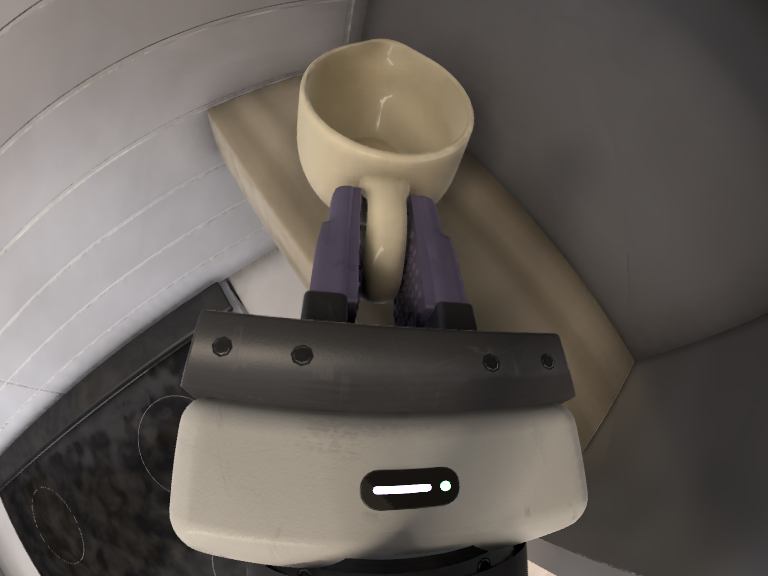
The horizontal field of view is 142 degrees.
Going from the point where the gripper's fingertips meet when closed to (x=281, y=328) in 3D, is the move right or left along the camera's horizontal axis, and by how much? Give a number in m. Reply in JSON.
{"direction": "left", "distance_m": 0.020}

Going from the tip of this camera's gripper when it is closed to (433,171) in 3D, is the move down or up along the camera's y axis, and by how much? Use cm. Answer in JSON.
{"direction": "up", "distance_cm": 2.1}

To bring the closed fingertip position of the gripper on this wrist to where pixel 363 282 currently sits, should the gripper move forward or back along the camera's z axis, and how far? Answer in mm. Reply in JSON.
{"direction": "back", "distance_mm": 25}

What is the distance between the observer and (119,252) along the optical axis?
0.258m

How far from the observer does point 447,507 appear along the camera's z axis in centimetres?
4.7

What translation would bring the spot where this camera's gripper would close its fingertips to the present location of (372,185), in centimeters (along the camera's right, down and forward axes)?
(-0.2, -1.1, -2.0)

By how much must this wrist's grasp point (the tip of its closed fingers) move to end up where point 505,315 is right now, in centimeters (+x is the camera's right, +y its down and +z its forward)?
(8.1, 4.4, 6.1)

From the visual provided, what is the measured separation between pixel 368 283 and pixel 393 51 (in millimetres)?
188

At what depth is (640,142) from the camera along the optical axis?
0.124m

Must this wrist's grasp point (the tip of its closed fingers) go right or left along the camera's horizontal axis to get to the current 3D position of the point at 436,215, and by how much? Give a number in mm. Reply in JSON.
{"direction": "right", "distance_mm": 22}

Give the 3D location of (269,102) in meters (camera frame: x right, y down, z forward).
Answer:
(-0.101, -0.163, 0.227)

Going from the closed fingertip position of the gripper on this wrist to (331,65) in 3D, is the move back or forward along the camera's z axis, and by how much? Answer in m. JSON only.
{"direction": "forward", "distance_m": 0.031}

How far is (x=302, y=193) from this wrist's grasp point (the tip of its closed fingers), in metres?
0.092

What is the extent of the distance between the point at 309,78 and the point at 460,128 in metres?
0.085

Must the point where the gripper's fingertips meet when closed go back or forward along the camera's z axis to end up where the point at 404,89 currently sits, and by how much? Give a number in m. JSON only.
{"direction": "forward", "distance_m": 0.069}

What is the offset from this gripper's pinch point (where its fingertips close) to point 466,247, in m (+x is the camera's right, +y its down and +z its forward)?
(0.058, -0.001, 0.075)

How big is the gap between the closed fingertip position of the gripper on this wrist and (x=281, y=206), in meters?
0.092

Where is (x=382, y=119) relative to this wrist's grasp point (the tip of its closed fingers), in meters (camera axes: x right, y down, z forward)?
(0.001, -0.102, 0.083)

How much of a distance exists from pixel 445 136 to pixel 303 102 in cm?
9.8

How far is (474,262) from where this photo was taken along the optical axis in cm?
20.0
